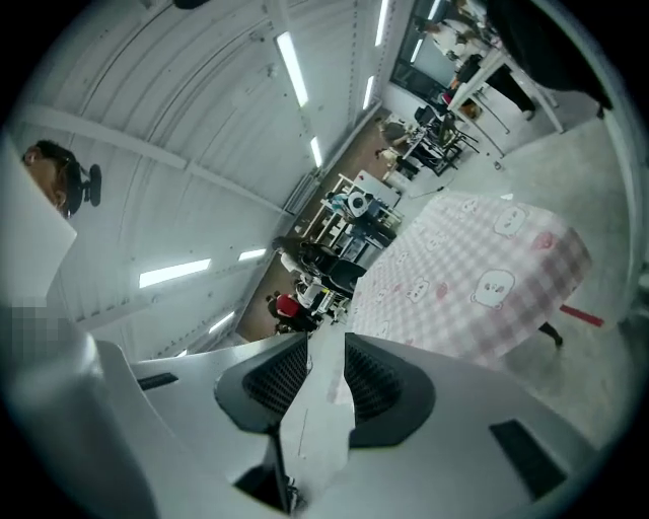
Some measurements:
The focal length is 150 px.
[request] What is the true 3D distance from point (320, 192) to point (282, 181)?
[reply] 1.64 m
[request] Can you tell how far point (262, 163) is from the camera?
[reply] 2.59 m
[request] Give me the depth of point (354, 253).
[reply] 4.41 m
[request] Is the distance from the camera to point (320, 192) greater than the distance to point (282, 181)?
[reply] yes
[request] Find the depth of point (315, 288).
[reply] 2.91 m
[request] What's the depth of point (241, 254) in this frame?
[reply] 3.55 m
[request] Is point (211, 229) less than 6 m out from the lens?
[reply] yes
